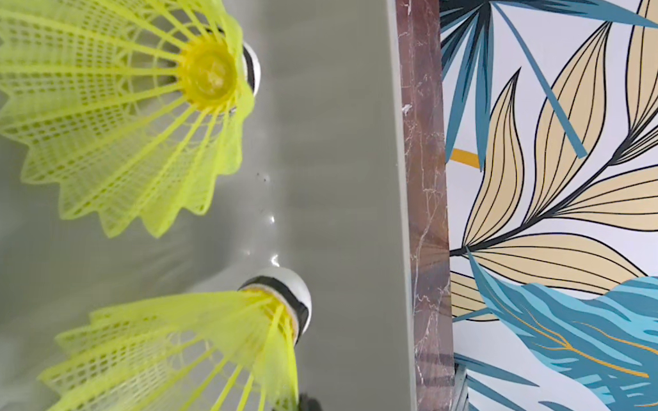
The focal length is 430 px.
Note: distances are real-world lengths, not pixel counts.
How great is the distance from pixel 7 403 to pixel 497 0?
55.3 cm

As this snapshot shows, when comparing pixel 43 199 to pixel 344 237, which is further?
pixel 344 237

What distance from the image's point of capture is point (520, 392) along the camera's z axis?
2.037 ft

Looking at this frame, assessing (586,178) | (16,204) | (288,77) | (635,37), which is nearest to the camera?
(16,204)

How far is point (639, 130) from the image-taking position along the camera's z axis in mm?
478

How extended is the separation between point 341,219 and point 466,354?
20.74 inches

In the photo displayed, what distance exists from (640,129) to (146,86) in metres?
0.519

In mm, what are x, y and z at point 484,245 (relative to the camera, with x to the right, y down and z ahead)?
(199, 46, 587)

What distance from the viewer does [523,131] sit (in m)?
0.527

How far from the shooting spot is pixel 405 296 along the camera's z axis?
0.184 m

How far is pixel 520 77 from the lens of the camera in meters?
0.512

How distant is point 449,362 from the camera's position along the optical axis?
55.4 centimetres

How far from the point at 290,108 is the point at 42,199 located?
102mm

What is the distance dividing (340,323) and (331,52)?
11.0cm

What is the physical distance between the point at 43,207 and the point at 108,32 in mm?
46

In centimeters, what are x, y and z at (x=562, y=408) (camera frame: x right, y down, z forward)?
(29.7, 24.3, 60.0)

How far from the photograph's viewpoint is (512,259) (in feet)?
1.890

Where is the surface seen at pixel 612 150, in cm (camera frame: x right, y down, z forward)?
(30.7, -5.8, 49.4)

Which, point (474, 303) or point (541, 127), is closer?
point (541, 127)

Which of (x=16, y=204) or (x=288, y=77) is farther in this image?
(x=288, y=77)

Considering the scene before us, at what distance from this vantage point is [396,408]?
0.648ft

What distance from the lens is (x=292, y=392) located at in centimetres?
10.2

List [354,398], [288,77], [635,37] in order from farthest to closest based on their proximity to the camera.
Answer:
[635,37], [354,398], [288,77]
